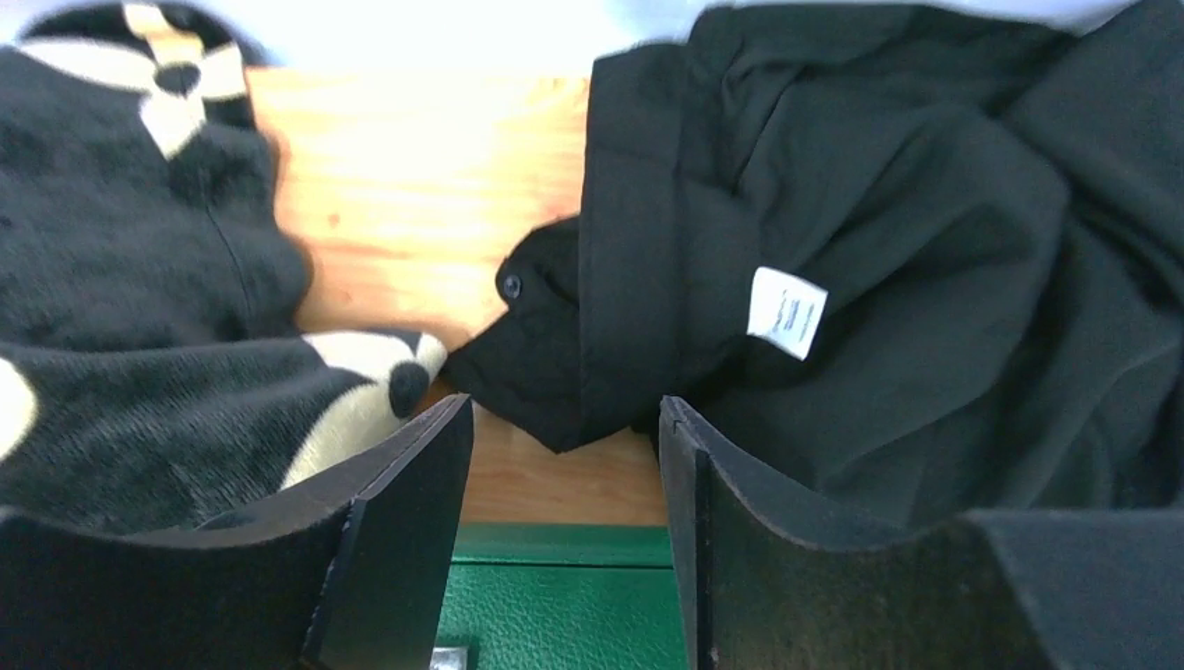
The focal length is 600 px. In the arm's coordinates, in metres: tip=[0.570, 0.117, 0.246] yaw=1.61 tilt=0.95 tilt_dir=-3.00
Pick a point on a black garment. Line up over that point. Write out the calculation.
Black garment: pixel (919, 154)
Where the gripper would land: (615, 394)
Gap right in the picture ≈ 0.138 m
Gap up in the picture ≈ 0.109 m
Picture right, in the arm's axes = (cos(yaw), sin(yaw)) = (cos(1.61), sin(1.61)) = (-0.039, 0.999)
Picture up, in the arm's axes = (-sin(yaw), cos(yaw)) = (-0.999, -0.039)
Move = gap right × picture right + gap up × picture up = 0.138 × (-0.039, 0.999) + 0.109 × (-0.999, -0.039) = (-0.114, 0.134) m
New position = tip + move = (0.570, 0.117) + (-0.114, 0.134) = (0.456, 0.251) m
Length of the move = √((-0.114)² + 0.134²) = 0.176 m
Lined up before moving (within 0.02 m)? 0.176 ≥ 0.02, so no
